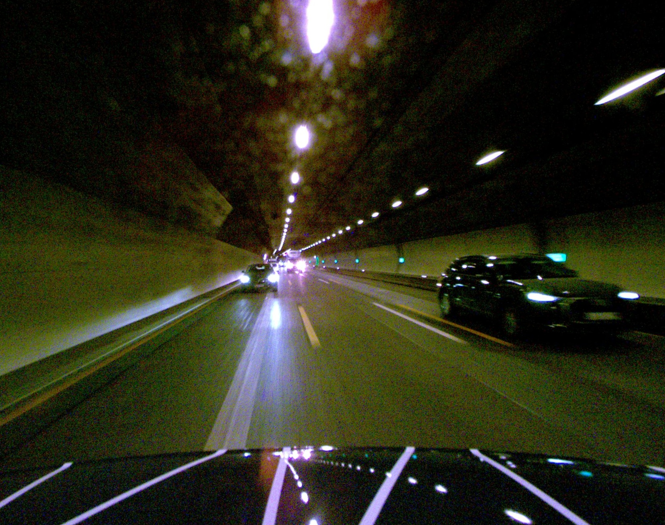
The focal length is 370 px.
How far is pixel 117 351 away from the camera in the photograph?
638cm

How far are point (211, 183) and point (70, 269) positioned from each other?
832 centimetres

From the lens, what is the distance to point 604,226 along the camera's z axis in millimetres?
14448

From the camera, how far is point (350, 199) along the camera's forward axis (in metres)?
22.8

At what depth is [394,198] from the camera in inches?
868

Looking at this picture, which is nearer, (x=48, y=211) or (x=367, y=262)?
(x=48, y=211)

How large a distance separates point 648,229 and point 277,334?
40.5 feet

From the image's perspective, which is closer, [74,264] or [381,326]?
[74,264]

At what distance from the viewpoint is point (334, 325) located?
30.4ft

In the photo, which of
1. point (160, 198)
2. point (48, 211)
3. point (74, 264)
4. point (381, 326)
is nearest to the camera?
point (48, 211)

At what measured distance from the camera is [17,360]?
15.7ft

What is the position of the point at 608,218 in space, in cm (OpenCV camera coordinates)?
(955, -153, 1420)

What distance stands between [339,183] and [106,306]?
12231 mm

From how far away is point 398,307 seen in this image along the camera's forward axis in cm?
1237

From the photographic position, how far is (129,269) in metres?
9.33

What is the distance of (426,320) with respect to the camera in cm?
978

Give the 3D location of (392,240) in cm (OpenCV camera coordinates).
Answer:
(585, -224, 3837)

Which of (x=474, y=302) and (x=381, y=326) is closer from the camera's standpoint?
(x=474, y=302)

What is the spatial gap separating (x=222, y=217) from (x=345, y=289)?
806cm

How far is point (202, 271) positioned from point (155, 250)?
6777 mm

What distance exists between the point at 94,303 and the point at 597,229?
16581 mm

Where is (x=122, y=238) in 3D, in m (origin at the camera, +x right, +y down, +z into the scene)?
(-5.47, -0.61, 8.86)

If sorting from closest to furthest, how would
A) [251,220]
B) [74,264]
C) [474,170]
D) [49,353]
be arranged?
[49,353] < [74,264] < [474,170] < [251,220]
